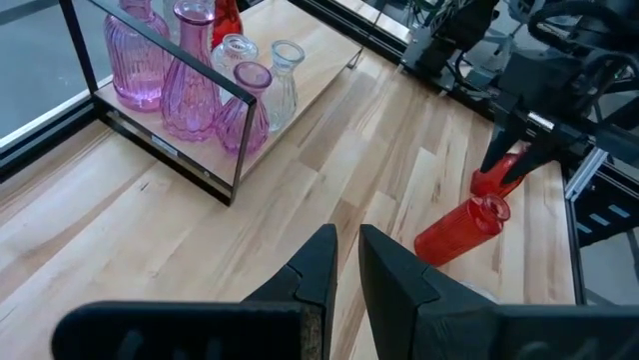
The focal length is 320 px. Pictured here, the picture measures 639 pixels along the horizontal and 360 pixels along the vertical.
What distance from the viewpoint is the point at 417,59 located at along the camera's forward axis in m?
0.694

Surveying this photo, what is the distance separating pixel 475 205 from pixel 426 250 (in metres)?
0.101

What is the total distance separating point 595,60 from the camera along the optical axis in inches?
11.03

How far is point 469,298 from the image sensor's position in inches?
2.38

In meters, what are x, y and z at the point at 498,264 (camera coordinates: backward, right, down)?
(-0.492, 0.272, 0.125)

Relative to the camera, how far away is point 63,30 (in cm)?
155.6

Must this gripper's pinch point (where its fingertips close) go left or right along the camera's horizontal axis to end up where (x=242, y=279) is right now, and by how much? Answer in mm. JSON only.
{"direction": "left", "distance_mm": 98}

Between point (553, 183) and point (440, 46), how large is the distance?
1.199ft

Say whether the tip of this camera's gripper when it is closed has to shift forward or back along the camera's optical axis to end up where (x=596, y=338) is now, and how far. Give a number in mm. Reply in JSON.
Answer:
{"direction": "back", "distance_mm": 73}

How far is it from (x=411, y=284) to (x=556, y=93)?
311mm

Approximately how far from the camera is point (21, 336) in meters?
0.272

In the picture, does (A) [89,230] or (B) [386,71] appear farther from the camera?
(B) [386,71]

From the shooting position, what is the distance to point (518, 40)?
2.896 meters

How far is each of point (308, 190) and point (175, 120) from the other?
19.0 centimetres

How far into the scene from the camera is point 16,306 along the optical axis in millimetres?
282

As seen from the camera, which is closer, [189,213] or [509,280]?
[189,213]

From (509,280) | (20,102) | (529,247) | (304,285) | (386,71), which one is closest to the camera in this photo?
(304,285)

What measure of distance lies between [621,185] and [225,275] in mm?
836

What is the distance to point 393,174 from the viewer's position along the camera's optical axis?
0.524 m

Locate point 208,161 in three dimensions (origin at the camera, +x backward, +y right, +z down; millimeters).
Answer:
(-371, -130, -24)

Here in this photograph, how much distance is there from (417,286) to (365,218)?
397 mm

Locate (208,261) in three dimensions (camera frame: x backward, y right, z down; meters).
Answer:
(-0.356, -0.125, 0.087)

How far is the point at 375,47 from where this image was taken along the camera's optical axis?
706mm

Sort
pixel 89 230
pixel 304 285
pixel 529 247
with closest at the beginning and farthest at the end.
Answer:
pixel 304 285
pixel 89 230
pixel 529 247

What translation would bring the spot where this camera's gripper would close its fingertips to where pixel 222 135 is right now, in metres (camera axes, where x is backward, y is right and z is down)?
(-0.250, -0.120, -0.072)

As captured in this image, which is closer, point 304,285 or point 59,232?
point 304,285

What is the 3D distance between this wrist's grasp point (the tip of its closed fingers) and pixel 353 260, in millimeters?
318
